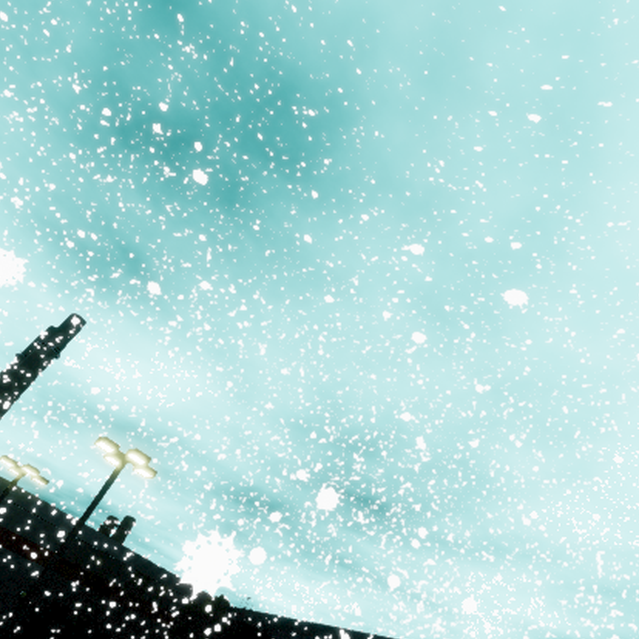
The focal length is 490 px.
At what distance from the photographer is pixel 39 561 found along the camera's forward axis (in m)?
35.3

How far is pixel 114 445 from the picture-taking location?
18659mm

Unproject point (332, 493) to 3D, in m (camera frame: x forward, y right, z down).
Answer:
(3.48, 0.12, 1.27)

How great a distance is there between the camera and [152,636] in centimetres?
3878

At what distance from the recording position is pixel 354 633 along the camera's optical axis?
33.6 meters

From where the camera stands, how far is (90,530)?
37.7 meters

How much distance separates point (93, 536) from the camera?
3769cm

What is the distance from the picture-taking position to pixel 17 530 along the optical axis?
33.5 m

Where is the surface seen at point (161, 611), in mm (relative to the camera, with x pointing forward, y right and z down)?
(39749, -12447, 23838)

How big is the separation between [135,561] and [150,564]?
1.34 m

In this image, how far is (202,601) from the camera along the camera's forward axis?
138 ft

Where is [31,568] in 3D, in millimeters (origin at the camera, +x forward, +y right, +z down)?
(34823, -19256, 17240)

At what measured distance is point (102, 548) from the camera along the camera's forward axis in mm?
37886
